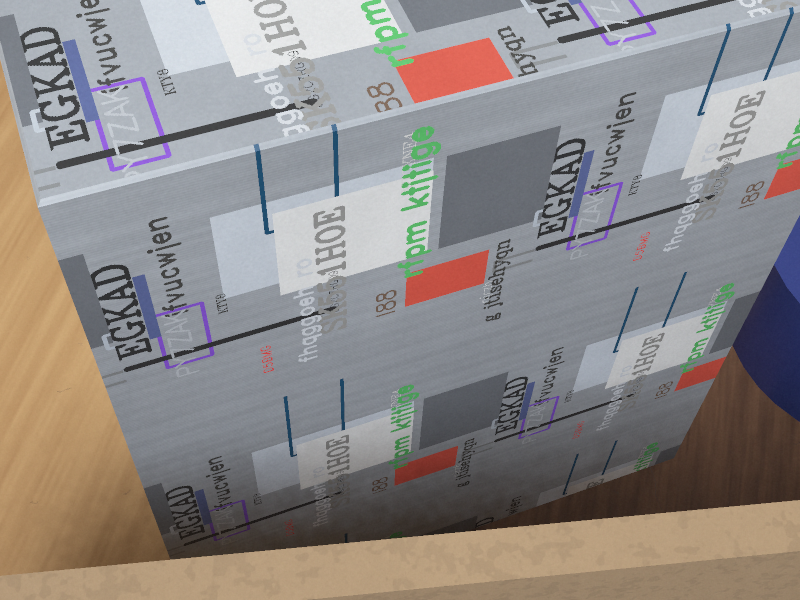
### Judge whether the point at (343,462) lies more than 20 centimetres away from the camera.
Yes

### From this vantage point, how far off is the point at (488,451)? (in centimetres)
Roughly 30.4 centimetres

### Can you estimate how far the point at (488,451) is from the point at (485,82)? (in centimetres)
Roughly 14.3 centimetres

